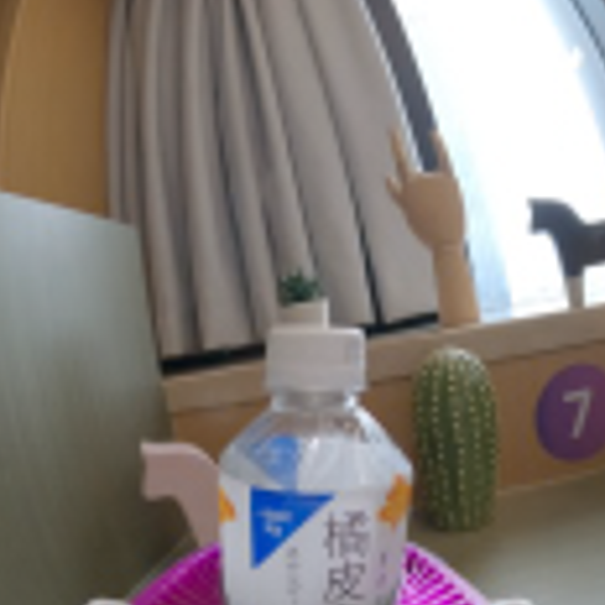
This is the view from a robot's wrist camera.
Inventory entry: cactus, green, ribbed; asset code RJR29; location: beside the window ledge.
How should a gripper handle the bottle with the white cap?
Grip its body gently and keep it upright, so that the plastic is not crushed.
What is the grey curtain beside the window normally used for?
It is normally used to block light and provide privacy at a window.
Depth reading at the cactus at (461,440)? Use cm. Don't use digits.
Forty centimetres.
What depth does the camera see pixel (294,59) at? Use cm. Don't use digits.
Eighty-five centimetres.
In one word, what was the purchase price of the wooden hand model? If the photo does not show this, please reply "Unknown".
Unknown
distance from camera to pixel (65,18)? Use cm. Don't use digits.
Eighty-two centimetres.
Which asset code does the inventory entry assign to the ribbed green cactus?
Asset code RJR29
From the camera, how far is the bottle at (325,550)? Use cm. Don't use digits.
Nine centimetres.
